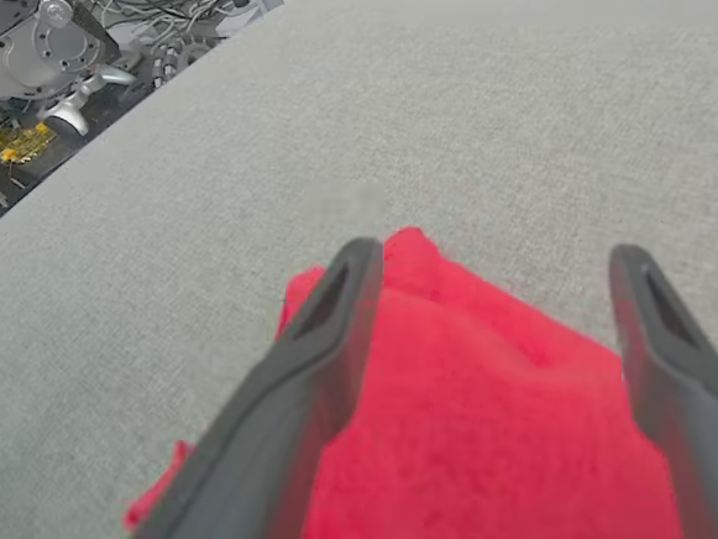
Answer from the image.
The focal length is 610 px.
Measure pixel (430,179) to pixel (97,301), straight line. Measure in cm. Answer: ~17.1 cm
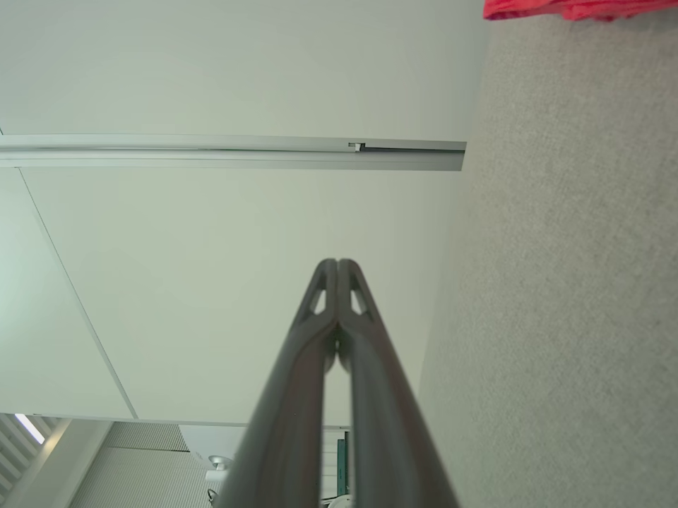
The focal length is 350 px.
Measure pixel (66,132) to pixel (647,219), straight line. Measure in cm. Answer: ~95.2 cm
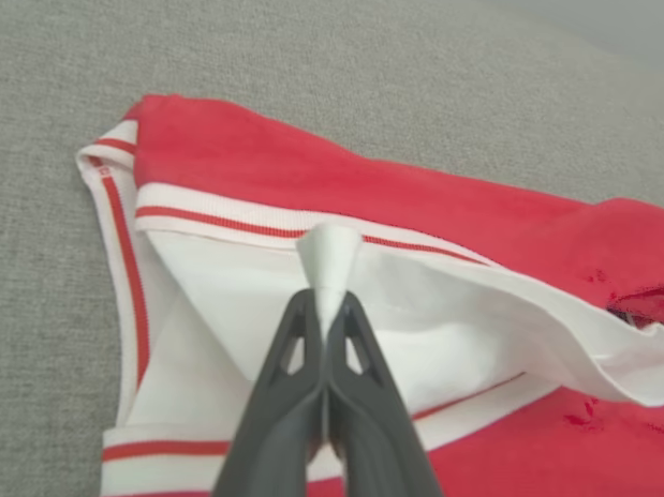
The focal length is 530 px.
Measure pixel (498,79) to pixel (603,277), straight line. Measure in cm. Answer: ~15.6 cm
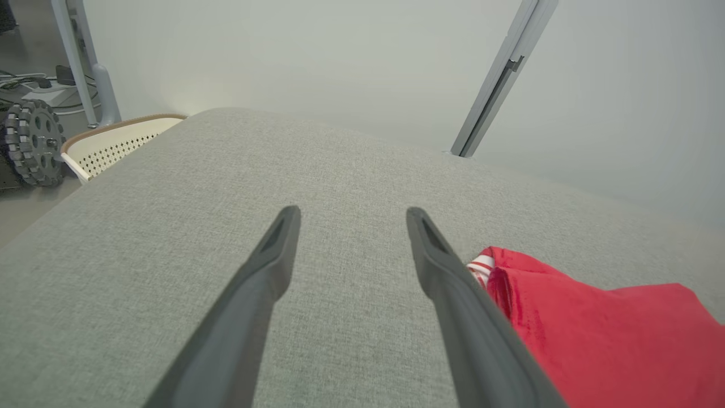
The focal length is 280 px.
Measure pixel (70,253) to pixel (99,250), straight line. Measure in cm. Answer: ~2.0 cm
